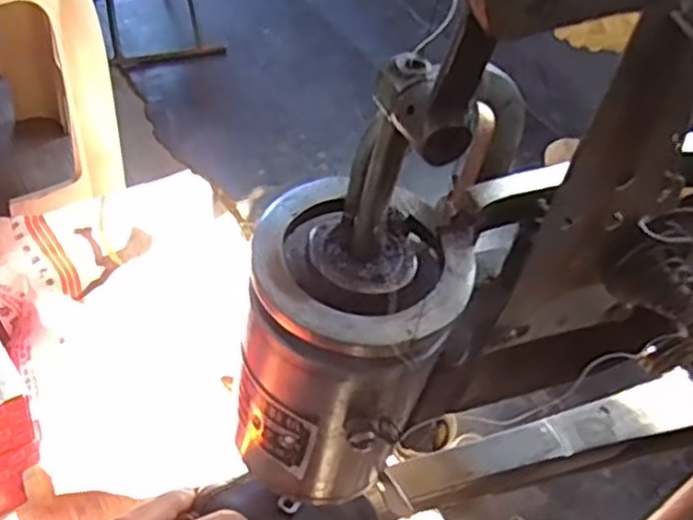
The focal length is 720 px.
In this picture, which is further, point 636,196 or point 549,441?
point 549,441

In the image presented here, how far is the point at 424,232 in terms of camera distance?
0.679 feet

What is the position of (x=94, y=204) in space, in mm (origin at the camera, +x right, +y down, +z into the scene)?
(-280, -62, 773)

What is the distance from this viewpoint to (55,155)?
1015 mm

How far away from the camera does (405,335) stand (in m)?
0.183

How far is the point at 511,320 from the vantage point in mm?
228

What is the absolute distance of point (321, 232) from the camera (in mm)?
199

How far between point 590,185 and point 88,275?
67.4 cm

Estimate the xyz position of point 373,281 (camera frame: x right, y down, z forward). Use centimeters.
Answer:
(0.6, 0.6, 19.3)

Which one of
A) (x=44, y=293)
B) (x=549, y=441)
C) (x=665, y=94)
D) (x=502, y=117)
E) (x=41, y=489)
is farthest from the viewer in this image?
(x=44, y=293)

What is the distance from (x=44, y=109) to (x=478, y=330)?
948 mm

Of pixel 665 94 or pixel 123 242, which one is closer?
pixel 665 94

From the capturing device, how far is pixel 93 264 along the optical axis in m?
0.778

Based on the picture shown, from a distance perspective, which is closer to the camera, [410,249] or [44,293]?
[410,249]

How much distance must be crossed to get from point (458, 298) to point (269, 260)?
49 millimetres

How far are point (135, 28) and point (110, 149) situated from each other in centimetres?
50.5

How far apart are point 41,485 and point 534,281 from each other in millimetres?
639

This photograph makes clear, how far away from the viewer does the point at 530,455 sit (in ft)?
1.201

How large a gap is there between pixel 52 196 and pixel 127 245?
4.53 inches

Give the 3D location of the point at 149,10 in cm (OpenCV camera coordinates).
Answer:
(-35.6, -45.1, 126.8)

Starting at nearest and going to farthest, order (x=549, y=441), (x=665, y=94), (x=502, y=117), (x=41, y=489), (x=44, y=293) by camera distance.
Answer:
(x=665, y=94) < (x=502, y=117) < (x=549, y=441) < (x=41, y=489) < (x=44, y=293)

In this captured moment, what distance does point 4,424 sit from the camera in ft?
1.759

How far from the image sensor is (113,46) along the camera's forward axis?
1163 mm
